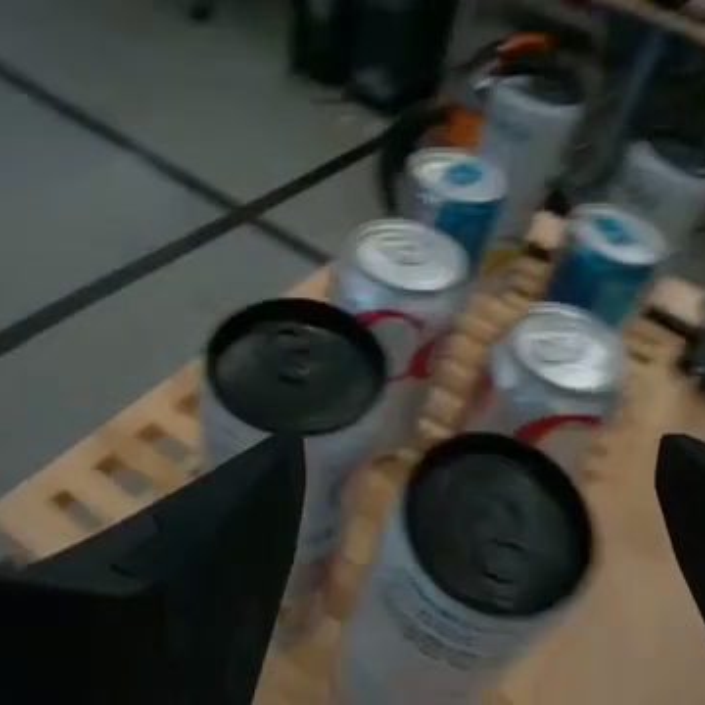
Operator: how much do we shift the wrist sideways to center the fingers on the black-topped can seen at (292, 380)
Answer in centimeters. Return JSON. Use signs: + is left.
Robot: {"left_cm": 5.2}
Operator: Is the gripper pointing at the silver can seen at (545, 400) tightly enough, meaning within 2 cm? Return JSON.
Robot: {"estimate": false}
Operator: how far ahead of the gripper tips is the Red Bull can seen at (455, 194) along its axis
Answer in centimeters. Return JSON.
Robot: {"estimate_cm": 23.1}
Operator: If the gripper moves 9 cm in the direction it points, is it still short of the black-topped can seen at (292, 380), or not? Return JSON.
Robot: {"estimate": false}
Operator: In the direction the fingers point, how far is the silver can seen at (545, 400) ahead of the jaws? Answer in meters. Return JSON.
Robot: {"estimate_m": 0.144}
